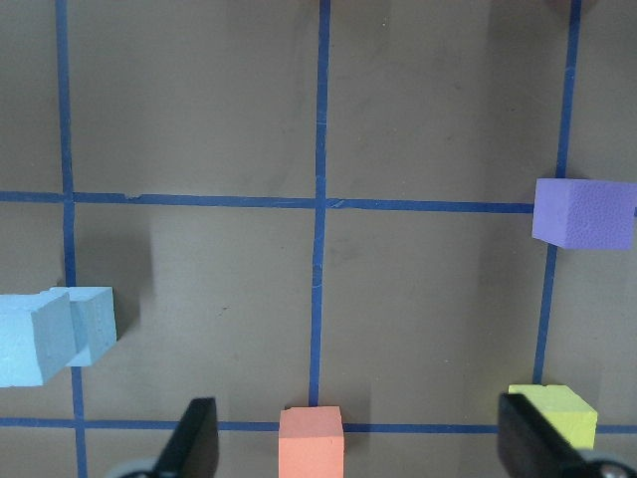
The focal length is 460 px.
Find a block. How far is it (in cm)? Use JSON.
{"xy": [311, 432], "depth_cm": 44.2}
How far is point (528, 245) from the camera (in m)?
0.468
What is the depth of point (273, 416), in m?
0.490
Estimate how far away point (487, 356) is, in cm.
48.5
